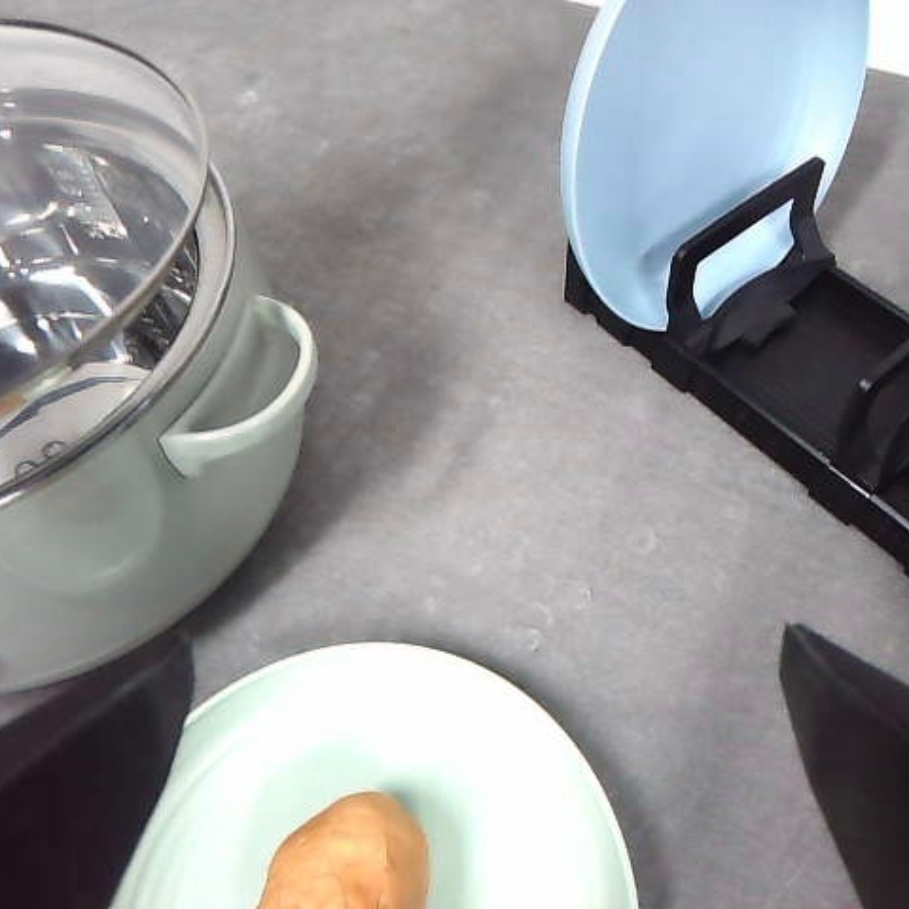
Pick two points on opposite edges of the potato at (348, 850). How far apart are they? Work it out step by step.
Real span ≈ 5.1 cm
Opposite edges: (279, 850), (427, 850)
Span in the image = 427 - 279 = 148 px
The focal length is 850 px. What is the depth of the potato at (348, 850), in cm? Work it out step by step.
Depth = focal length × real span / span in the image = 850 × 5.1 / 148 = 29.3 cm
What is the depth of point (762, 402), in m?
0.437
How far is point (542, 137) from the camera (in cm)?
57.7
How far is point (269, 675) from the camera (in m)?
0.348
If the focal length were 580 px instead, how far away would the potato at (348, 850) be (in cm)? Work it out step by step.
Depth = focal length × real span / span in the image = 580 × 5.1 / 148 = 20.0 cm
